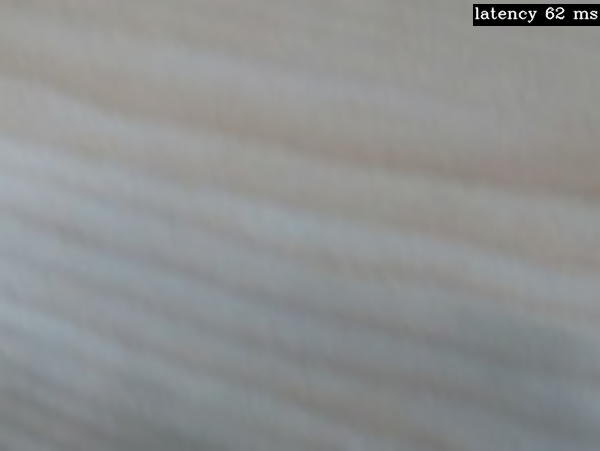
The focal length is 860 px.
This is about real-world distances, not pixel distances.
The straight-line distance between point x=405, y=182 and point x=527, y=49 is 4.1 centimeters.
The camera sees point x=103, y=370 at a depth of 12.8 centimeters.
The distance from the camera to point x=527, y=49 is 17.1 centimeters.
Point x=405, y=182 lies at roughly 15.1 centimeters from the camera.
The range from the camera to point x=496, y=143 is 15.8 centimeters.
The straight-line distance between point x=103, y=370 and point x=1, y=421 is 1.7 centimeters.
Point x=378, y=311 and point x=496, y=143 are 4.1 centimeters apart.
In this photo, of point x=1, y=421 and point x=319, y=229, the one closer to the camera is point x=1, y=421.
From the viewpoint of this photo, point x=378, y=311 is 13.7 centimeters away.
